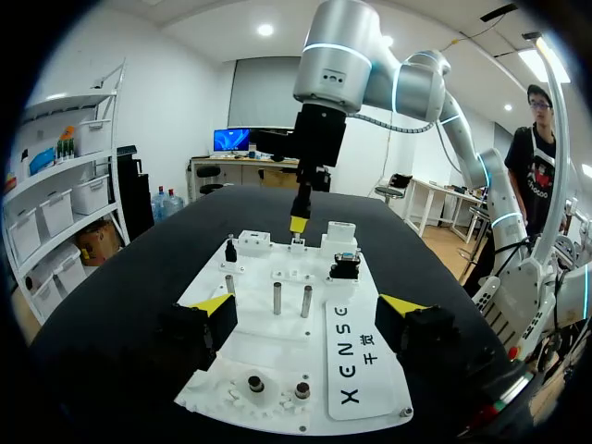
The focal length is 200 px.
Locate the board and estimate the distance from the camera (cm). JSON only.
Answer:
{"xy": [278, 362], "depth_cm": 14.0}

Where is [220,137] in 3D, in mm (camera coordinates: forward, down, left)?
(2641, -1396, 1329)

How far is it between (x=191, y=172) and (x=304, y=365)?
2.90 meters

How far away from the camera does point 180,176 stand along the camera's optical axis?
7.195ft

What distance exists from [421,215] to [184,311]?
128.07 inches

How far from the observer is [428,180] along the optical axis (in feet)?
8.00

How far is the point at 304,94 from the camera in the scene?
0.20 m

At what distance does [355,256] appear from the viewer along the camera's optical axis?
252 mm

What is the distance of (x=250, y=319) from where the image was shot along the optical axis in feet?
0.59

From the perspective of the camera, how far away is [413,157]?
2389 mm

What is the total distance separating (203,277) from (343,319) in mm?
189

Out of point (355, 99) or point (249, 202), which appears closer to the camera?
point (355, 99)

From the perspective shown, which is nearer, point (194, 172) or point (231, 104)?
point (194, 172)

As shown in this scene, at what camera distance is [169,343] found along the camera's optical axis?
2.00 inches

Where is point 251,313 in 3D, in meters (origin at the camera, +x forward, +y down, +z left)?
(0.189, 0.093, 0.058)

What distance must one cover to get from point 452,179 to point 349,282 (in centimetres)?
344.3

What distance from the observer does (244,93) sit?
2.68 meters
